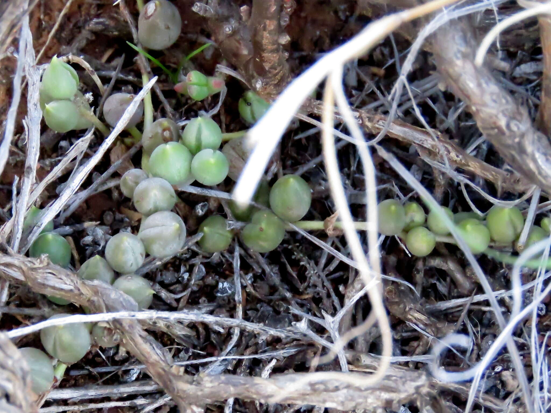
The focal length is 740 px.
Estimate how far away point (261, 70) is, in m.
0.12
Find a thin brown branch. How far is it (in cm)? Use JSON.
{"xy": [433, 148], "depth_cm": 12.5}
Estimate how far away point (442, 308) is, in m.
0.13
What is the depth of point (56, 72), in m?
0.12
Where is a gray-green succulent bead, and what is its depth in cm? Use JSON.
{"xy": [66, 340], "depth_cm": 10.8}
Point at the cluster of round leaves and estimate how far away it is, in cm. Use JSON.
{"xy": [464, 222], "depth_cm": 12.5}
